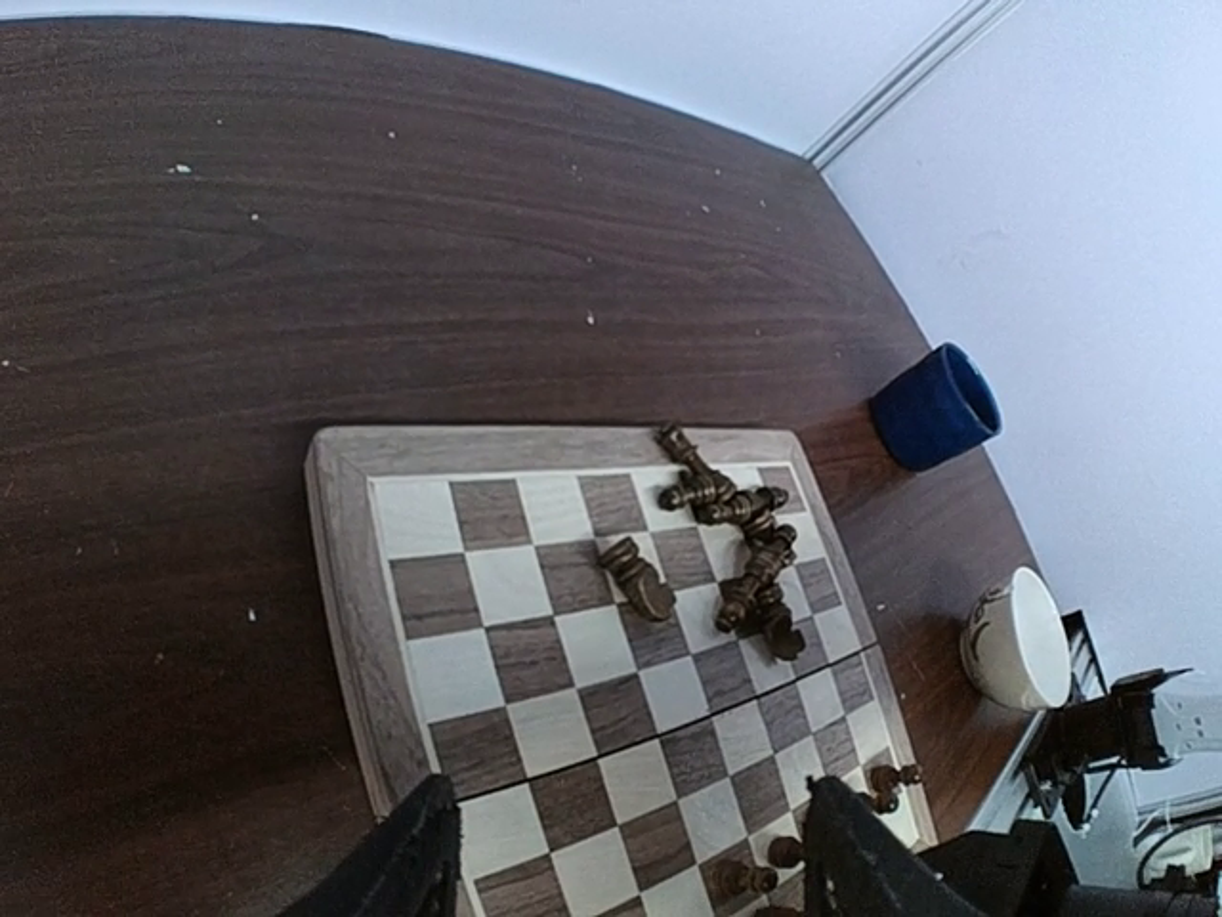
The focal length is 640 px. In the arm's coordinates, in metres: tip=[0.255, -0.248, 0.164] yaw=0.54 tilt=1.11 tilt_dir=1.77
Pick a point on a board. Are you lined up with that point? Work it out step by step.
Board: pixel (621, 749)
Where the gripper would land if lowered straight down: (400, 818)
Offset right in the image ≈ 0.078 m
Offset up in the image ≈ 0.035 m
Image right, in the arm's axes = (cos(yaw), sin(yaw)) = (cos(0.54), sin(0.54)) = (0.858, 0.514)
Image up, in the arm's axes = (-sin(yaw), cos(yaw)) = (-0.514, 0.858)
Move = offset right × image right + offset up × image up = 0.078 × (0.858, 0.514) + 0.035 × (-0.514, 0.858) = (0.049, 0.070) m
Target = tip + move = (0.255, -0.248) + (0.049, 0.070) = (0.304, -0.178) m
Length of the move = √(0.049² + 0.070²) = 0.085 m
Lined up (within 0.02 m)? 0.085 ≥ 0.02, so no
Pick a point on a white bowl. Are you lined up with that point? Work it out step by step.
White bowl: pixel (1012, 644)
Where the gripper would land if lowered straight down: (400, 818)
Offset right in the image ≈ 0.388 m
Offset up in the image ≈ 0.112 m
Image right, in the arm's axes = (cos(yaw), sin(yaw)) = (cos(0.54), sin(0.54)) = (0.858, 0.514)
Image up, in the arm's axes = (-sin(yaw), cos(yaw)) = (-0.514, 0.858)
Move = offset right × image right + offset up × image up = 0.388 × (0.858, 0.514) + 0.112 × (-0.514, 0.858) = (0.275, 0.296) m
Target = tip + move = (0.255, -0.248) + (0.275, 0.296) = (0.530, 0.048) m
Length of the move = √(0.275² + 0.296²) = 0.404 m
Lined up (within 0.02 m)? 0.404 ≥ 0.02, so no
